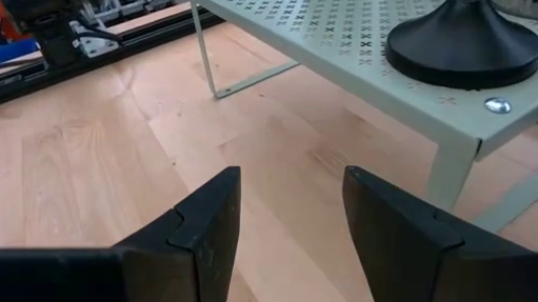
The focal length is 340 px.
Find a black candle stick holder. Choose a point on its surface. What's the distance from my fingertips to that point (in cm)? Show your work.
Where the fingertips would meet: pixel (292, 180), depth ≈ 10.9 cm
Black candle stick holder: pixel (458, 48), depth ≈ 14.7 cm
Forward = object depth - fingertip depth = 14.7 - 10.9 = 3.8 cm
Right of the fingertips ≈ 7.6 cm
Down from the fingertips ≈ -5.0 cm
Straight-line distance = √(forward² + right² + down²) = √(3.8² + 7.6² + (-5.0)²) = 9.9 cm
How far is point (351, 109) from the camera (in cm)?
37.0
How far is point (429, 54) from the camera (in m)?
0.152
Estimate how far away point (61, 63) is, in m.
0.526
